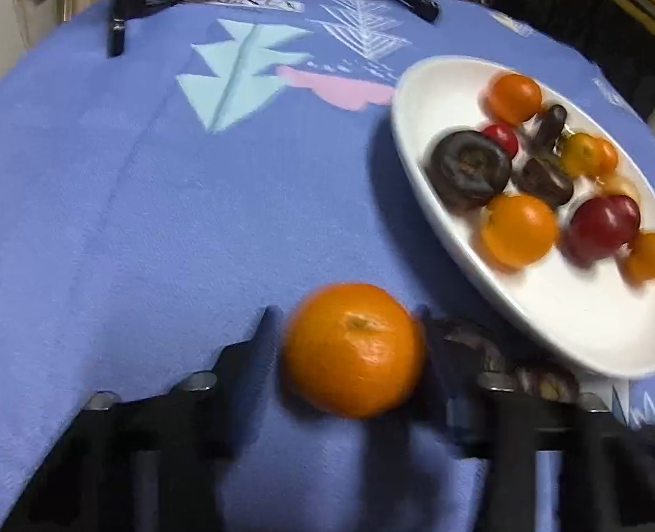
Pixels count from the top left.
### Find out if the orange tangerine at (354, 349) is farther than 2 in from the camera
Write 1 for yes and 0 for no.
1

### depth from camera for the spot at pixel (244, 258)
5.7 in

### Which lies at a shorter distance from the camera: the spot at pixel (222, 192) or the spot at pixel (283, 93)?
the spot at pixel (222, 192)

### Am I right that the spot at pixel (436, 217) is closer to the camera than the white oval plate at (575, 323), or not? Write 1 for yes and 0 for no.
1

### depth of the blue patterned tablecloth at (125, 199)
5.9 in

